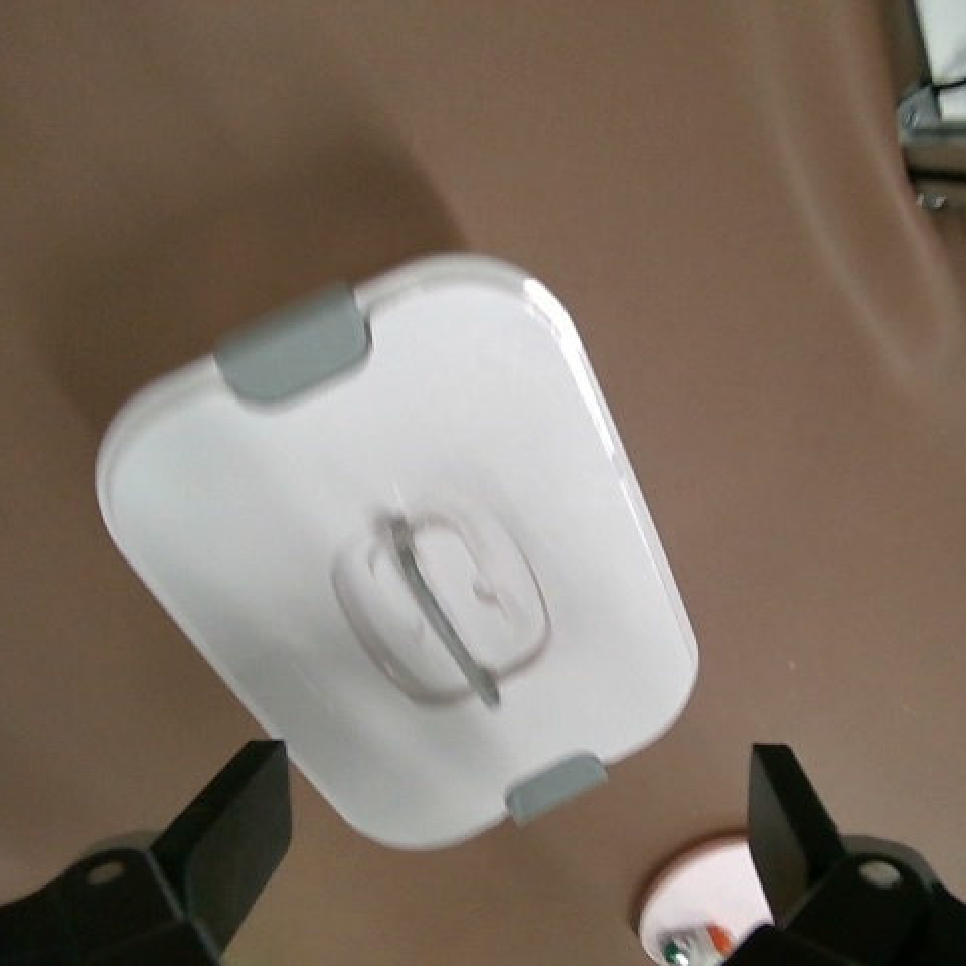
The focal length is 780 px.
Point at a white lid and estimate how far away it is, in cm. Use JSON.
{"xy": [421, 433], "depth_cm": 37.2}
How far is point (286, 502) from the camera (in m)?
0.37
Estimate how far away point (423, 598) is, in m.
0.41
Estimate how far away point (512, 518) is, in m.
0.41
